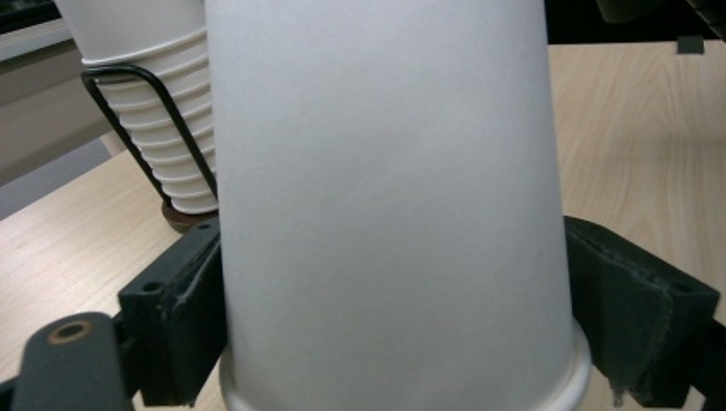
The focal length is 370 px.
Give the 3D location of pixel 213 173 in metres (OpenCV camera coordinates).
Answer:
(-0.109, -0.023, 0.270)

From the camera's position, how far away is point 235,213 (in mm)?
65

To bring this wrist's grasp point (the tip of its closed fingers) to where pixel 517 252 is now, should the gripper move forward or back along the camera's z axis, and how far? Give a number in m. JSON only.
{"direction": "back", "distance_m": 0.053}

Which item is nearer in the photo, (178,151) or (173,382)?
(173,382)

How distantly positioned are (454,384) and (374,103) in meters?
0.045

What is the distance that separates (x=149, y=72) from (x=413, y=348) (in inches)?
9.30

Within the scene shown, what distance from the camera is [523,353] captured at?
0.062 m

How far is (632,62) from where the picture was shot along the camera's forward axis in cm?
38.2

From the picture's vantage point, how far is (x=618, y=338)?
0.232 feet

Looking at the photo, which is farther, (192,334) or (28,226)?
(28,226)

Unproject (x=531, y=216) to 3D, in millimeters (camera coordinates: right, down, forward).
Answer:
(28, 2, 62)

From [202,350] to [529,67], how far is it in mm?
80

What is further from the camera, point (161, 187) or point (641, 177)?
point (161, 187)

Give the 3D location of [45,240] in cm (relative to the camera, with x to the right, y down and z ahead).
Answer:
(-28.9, 3.1, 33.6)

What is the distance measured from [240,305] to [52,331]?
30 millimetres

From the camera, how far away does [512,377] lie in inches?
2.43

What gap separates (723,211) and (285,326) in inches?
10.55

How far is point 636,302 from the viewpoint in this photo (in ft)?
0.220

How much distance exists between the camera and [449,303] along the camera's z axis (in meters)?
0.057

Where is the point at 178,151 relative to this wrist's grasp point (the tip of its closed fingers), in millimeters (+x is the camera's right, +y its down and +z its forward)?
(-137, -45, 143)

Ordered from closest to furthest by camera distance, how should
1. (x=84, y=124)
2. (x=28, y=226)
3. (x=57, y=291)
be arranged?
1. (x=57, y=291)
2. (x=28, y=226)
3. (x=84, y=124)

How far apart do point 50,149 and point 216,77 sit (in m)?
1.742

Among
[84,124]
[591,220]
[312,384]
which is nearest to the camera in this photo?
[312,384]

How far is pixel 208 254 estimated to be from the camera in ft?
0.254

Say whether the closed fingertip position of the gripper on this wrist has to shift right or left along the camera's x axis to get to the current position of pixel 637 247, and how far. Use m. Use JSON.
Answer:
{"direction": "right", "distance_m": 0.047}

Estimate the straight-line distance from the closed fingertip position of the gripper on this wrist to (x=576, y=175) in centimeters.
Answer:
20.7

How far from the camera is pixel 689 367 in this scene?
0.064 metres
